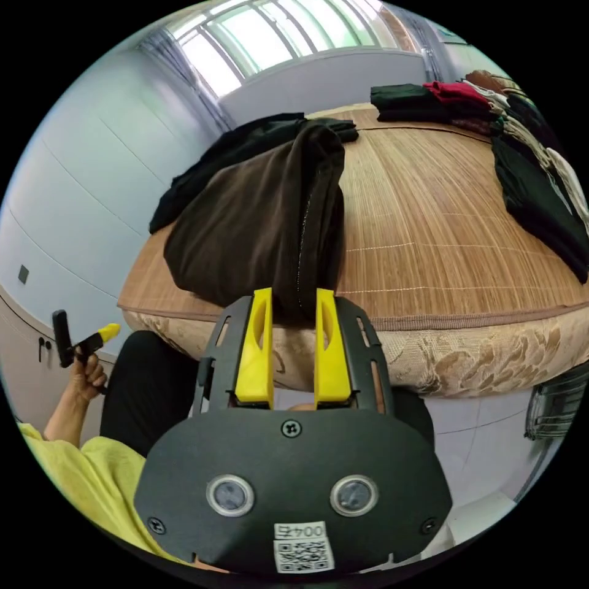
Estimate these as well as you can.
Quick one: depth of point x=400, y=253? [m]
0.199 m
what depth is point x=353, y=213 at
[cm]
26.5 cm
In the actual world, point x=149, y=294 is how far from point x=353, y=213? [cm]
65.9 cm
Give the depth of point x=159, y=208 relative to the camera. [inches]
27.3 in
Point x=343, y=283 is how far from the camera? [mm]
216 mm
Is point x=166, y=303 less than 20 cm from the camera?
no
